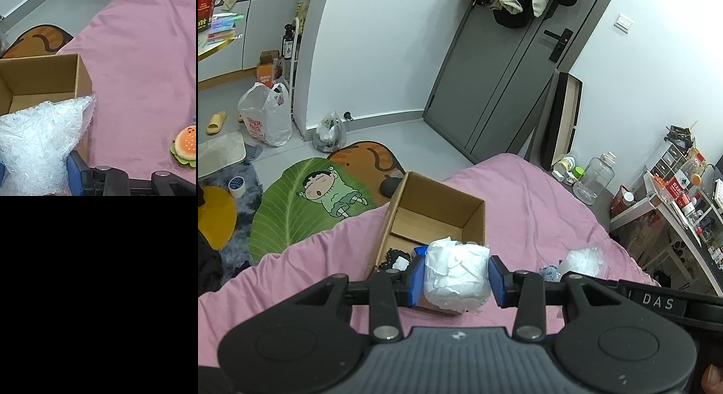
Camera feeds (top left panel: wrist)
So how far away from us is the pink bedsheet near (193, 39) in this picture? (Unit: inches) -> Roughly 20.0 inches.
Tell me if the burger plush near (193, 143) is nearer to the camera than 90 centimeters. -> yes
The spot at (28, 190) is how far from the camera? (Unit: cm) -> The depth is 12.3 centimeters.
